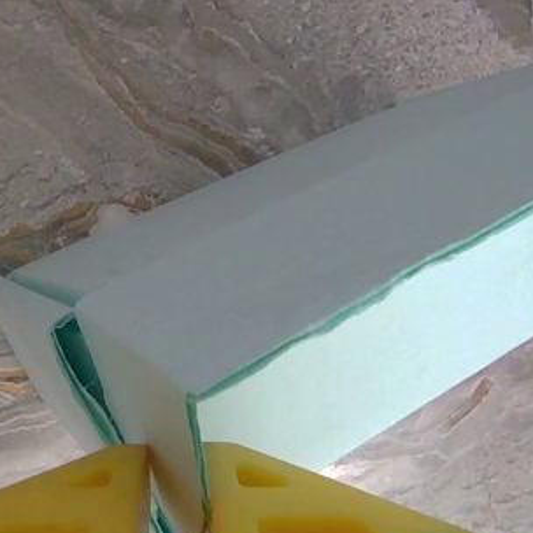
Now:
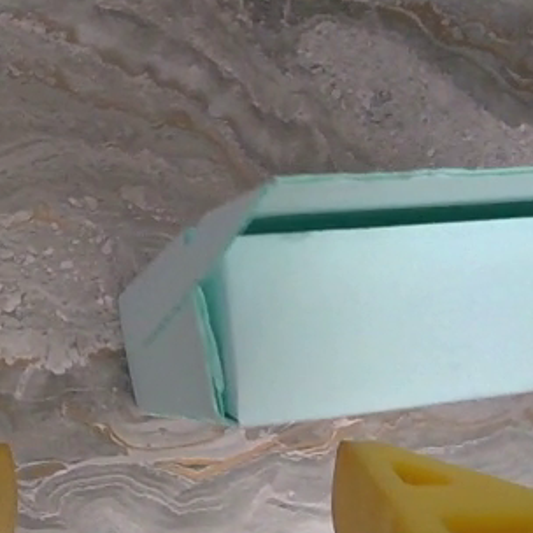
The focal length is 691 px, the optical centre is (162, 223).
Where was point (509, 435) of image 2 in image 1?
hidden
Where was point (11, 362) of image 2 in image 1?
out of view
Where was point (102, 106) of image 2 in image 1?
out of view
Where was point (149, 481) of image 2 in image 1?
out of view
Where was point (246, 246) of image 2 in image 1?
moved
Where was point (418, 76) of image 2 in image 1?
out of view
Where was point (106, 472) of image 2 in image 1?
out of view
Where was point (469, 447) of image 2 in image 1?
hidden
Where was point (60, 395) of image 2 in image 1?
out of view
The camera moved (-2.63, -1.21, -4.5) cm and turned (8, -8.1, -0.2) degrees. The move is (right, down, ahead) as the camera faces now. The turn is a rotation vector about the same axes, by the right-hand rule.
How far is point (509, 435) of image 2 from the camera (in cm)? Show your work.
Match in image 1: hidden, so can't triangulate
Estimated depth ≈ 26.5 cm
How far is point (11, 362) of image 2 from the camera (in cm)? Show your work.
Match in image 1: out of view, so can't triangulate
Estimated depth ≈ 23.2 cm
